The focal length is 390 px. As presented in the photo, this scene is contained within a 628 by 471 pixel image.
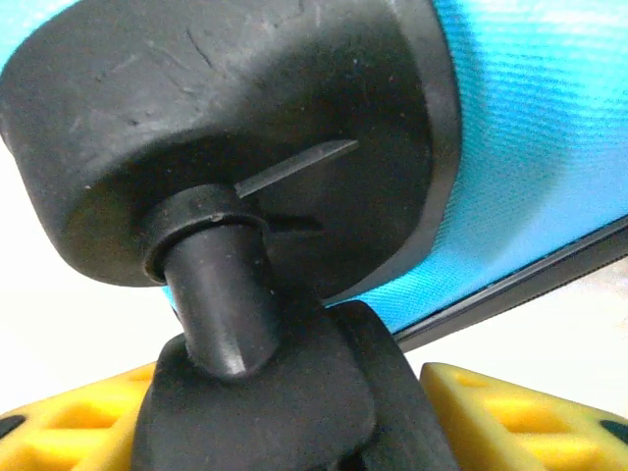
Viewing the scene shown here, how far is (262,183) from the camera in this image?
0.063 m

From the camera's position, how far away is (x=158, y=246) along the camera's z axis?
0.060 meters

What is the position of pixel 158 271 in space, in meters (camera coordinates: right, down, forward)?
(-0.025, 0.005, 0.064)

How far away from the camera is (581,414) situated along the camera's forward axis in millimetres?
66

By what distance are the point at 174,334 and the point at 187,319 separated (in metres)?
0.209

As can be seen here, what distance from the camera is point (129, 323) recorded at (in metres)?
0.257

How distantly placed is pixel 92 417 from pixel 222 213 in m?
0.048

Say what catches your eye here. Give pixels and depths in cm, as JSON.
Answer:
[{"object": "black wheel", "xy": [324, 78], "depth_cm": 5.5}]

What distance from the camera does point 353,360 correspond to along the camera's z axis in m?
0.061

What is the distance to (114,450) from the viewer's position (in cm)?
5.5

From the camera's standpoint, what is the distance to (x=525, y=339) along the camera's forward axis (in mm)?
228

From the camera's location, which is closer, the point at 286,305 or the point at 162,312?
the point at 286,305

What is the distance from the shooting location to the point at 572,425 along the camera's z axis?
6.3cm

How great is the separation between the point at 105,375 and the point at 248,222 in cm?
23.6

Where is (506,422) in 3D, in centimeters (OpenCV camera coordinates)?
(3.7, 3.4, 7.1)

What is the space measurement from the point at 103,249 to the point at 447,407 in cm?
7.2

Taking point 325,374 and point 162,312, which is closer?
point 325,374
